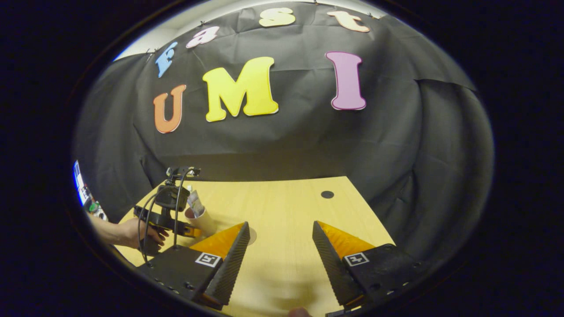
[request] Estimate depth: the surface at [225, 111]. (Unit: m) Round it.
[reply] Roughly 0.57 m.
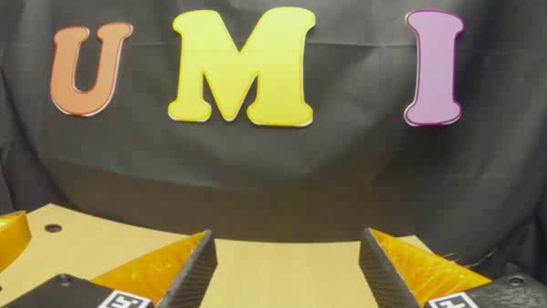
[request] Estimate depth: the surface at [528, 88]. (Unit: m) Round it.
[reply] Roughly 0.60 m.
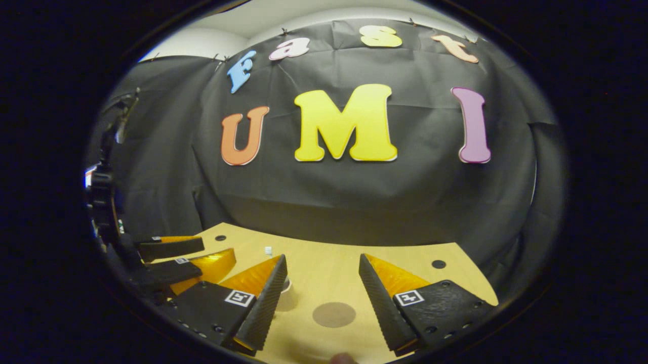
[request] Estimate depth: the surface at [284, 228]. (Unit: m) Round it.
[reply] Roughly 0.65 m.
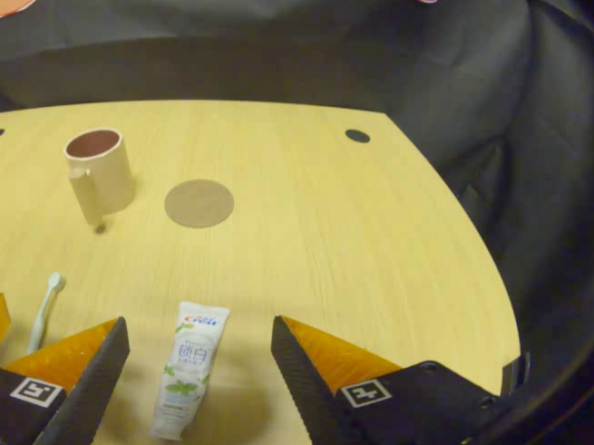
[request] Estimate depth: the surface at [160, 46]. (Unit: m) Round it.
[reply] Roughly 0.45 m.
